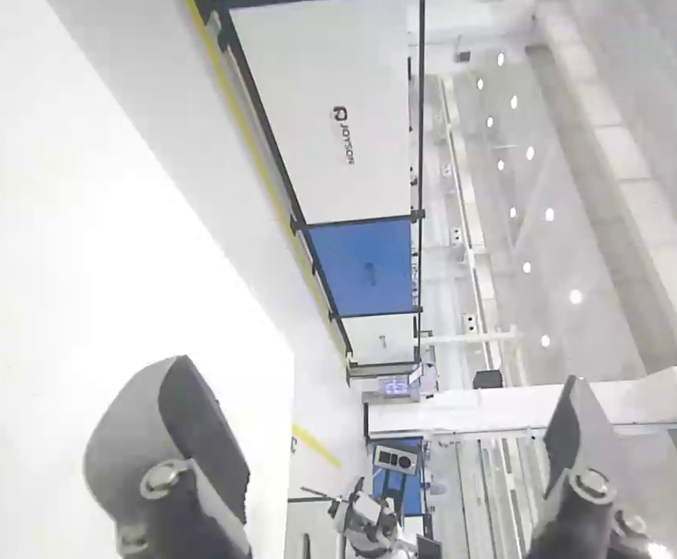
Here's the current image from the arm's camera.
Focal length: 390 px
(1) Which is more close to camera, the spot at pixel (x=322, y=0) or the spot at pixel (x=166, y=302)?
Solution: The spot at pixel (x=166, y=302).
(2) Depth check: is the spot at pixel (x=409, y=391) in front of the spot at pixel (x=298, y=15) from the camera's point of view?
Solution: No.
(3) How far away from the viewer does the spot at pixel (x=290, y=170) sit? A rough figure will do.
Solution: Around 8 feet.
(4) Looking at this photo, what's the depth of the spot at pixel (x=555, y=336)? A rough figure will do.
Solution: Around 14 feet.
(5) Tell me the distance from the camera to the spot at pixel (x=590, y=190). A rough figure will do.
Solution: Around 13 feet.
(6) Give an estimate of the distance between the spot at pixel (x=409, y=391) and the spot at pixel (x=166, y=302). A rough figure will do.
Solution: Around 13 feet.
